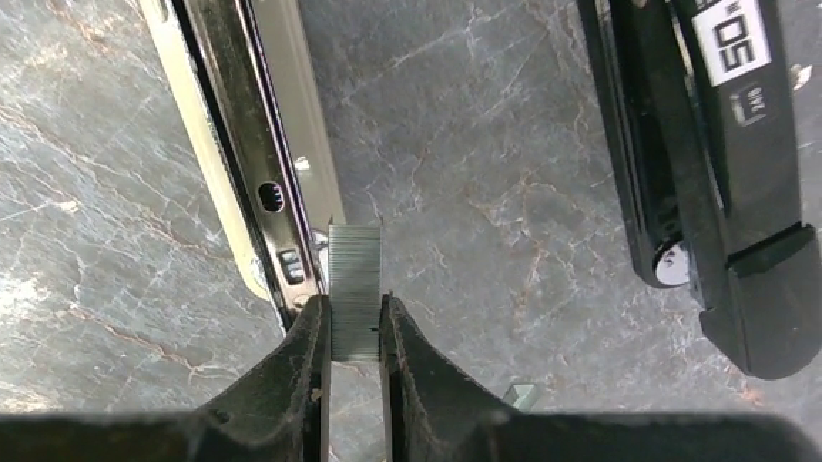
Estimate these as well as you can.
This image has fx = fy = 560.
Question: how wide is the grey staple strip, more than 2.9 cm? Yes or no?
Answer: No

